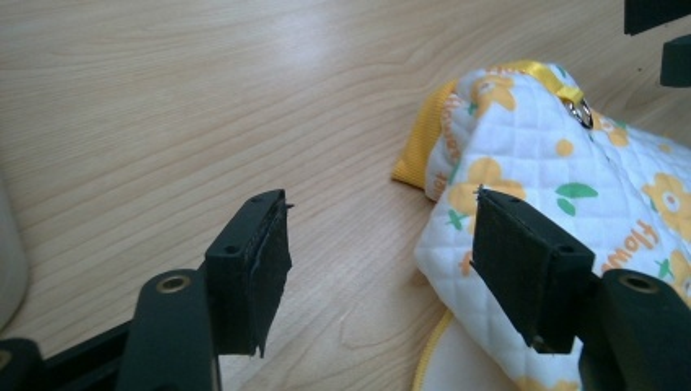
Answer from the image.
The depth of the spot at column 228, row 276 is 7 centimeters.
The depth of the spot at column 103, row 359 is 6 centimeters.
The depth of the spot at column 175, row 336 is 5 centimeters.
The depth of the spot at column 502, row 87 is 15 centimeters.
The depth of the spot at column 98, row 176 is 17 centimeters.
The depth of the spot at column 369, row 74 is 24 centimeters.
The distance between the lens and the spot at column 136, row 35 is 23 centimeters.
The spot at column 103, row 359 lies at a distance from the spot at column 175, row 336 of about 2 centimeters.
